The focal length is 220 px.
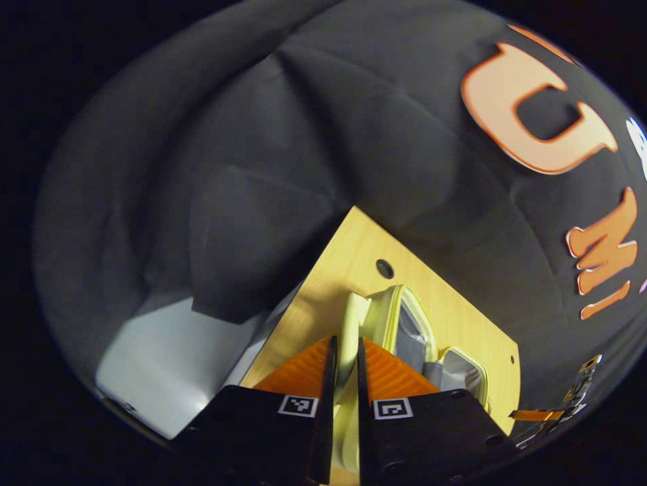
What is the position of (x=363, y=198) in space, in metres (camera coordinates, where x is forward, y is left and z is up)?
(0.506, -0.095, 0.122)

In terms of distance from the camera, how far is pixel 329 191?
1.682ft

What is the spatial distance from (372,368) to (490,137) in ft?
1.47

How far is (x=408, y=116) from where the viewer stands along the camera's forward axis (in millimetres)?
317

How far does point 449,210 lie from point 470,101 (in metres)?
0.28

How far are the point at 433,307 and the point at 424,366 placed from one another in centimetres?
25.6

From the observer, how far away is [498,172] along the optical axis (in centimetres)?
30.3

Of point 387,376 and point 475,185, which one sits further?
point 475,185

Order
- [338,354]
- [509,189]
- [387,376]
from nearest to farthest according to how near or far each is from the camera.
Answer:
[387,376] → [338,354] → [509,189]

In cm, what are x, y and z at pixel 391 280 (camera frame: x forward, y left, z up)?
(45.3, -15.0, -9.5)

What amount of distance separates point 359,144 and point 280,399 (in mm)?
460

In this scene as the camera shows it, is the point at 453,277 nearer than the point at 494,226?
No

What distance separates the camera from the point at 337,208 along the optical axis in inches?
21.49

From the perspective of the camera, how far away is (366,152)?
409 mm

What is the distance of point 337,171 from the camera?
0.47 meters

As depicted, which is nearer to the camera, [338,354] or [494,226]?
[338,354]

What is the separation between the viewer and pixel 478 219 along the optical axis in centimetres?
39.9

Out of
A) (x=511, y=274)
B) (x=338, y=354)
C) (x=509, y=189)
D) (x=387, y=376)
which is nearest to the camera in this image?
(x=387, y=376)

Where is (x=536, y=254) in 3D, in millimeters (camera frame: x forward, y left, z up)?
(362, -559, -33)

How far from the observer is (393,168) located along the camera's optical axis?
1.351 feet

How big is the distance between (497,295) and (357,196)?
23.19 inches

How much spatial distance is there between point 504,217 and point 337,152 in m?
0.41

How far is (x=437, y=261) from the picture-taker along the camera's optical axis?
0.55m
